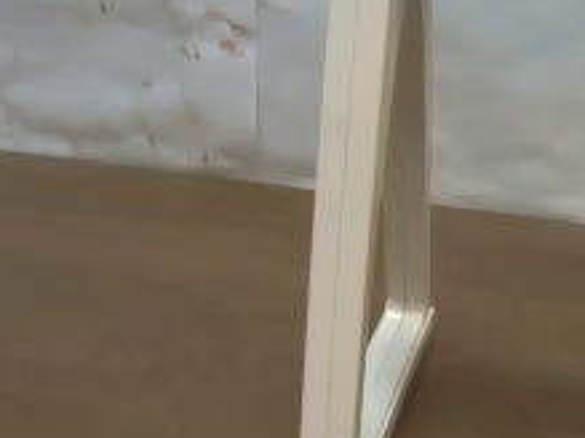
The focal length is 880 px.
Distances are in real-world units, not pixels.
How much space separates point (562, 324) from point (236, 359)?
18.2 centimetres

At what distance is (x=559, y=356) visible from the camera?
45.1cm

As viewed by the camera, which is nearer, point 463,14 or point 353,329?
point 353,329

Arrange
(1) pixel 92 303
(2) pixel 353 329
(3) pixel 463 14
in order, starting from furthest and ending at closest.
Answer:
(3) pixel 463 14 → (1) pixel 92 303 → (2) pixel 353 329

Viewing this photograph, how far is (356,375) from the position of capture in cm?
33.2

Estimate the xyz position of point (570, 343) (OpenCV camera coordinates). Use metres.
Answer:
(0.153, 0.068, 0.464)

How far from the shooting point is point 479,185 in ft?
2.057

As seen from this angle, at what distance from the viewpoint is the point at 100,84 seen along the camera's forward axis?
2.271 ft

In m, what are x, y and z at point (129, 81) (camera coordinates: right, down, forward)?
(-0.110, -0.096, 0.684)

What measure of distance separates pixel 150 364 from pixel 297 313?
0.085m

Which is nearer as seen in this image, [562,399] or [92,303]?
[562,399]

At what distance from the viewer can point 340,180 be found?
0.319 meters

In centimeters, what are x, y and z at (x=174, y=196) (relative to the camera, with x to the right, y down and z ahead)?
(-7.7, -1.4, 64.9)

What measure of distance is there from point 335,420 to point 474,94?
13.22 inches

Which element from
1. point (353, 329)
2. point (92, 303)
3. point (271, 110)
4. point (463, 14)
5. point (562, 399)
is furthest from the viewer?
point (271, 110)

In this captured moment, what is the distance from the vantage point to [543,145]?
60.3 centimetres

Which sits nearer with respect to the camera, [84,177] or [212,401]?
[212,401]

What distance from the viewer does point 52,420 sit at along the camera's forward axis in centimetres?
41.9

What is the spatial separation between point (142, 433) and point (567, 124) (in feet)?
1.163

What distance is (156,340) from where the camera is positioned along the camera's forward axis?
0.481 m

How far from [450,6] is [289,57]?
0.118 m

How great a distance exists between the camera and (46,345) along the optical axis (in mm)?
478

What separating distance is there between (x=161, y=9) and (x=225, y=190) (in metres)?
0.130
